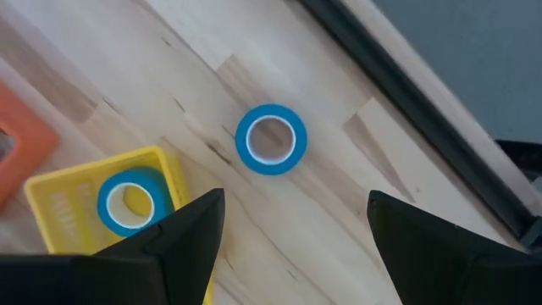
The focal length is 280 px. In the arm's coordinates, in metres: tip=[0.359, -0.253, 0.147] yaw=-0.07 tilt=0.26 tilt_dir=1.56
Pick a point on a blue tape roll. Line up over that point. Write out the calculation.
Blue tape roll: pixel (266, 166)
Spot straight below the gripper: (286, 161)
Gap right in the image: about -0.017 m
Gap up in the image: about -0.004 m
Image right, in the arm's axes = (cos(yaw), sin(yaw)) = (cos(-0.07), sin(-0.07)) = (0.998, -0.070)
Image up, in the arm's axes = (-sin(yaw), cos(yaw)) = (0.070, 0.998)
Move = gap right * image right + gap up * image up = -0.017 * (0.998, -0.070) + (-0.004) * (0.070, 0.998) = (-0.017, -0.003) m
New position = tip + move = (0.359, -0.253) + (-0.017, -0.003) = (0.342, -0.256) m
Distance to move = sqrt((-0.017)^2 + (-0.003)^2) = 0.017 m
Lined up before the move (within 0.02 m)? 0.017 < 0.02, so yes
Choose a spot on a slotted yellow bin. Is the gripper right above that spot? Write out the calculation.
Slotted yellow bin: pixel (61, 191)
Spot straight below the gripper: (286, 161)
Gap right in the image: about -0.190 m
Gap up in the image: about -0.024 m
Image right, in the arm's axes = (cos(yaw), sin(yaw)) = (cos(-0.07), sin(-0.07)) = (0.998, -0.070)
Image up, in the arm's axes = (-sin(yaw), cos(yaw)) = (0.070, 0.998)
Move = gap right * image right + gap up * image up = -0.190 * (0.998, -0.070) + (-0.024) * (0.070, 0.998) = (-0.191, -0.011) m
New position = tip + move = (0.359, -0.253) + (-0.191, -0.011) = (0.168, -0.264) m
Distance to move = sqrt((-0.191)^2 + (-0.011)^2) = 0.191 m
Lined up (within 0.02 m)? 0.191 >= 0.02, so no
